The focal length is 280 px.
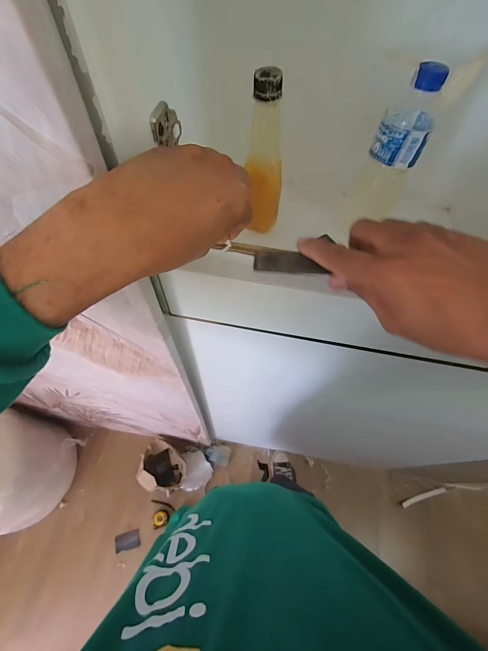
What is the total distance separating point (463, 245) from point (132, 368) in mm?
509

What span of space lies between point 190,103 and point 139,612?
58.4 cm

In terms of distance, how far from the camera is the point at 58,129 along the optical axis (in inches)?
6.25

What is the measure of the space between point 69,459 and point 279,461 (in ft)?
3.197

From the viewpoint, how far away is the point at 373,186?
38.4cm

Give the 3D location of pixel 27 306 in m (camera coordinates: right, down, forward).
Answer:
(-0.119, -0.010, 0.154)

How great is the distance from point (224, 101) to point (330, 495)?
151.3cm

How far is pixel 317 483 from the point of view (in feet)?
4.391

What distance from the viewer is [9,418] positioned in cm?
94.9

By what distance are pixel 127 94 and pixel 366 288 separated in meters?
0.227

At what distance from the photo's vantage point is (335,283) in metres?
0.247

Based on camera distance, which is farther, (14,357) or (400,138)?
(400,138)

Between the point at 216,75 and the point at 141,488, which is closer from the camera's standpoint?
the point at 216,75

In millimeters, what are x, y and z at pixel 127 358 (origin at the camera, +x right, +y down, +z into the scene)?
(-199, 57, 481)

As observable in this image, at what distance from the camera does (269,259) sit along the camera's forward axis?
0.263 m

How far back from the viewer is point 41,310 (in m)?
0.158

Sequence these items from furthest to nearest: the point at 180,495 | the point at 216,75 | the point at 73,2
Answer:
the point at 180,495 > the point at 216,75 > the point at 73,2

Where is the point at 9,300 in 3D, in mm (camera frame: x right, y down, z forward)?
(-125, -14, 150)

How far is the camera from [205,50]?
38.8 cm

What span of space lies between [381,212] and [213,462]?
1.314 m

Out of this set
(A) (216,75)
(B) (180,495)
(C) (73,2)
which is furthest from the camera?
(B) (180,495)

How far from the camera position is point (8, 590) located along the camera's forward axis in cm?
108.6

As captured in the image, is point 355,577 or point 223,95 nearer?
point 355,577
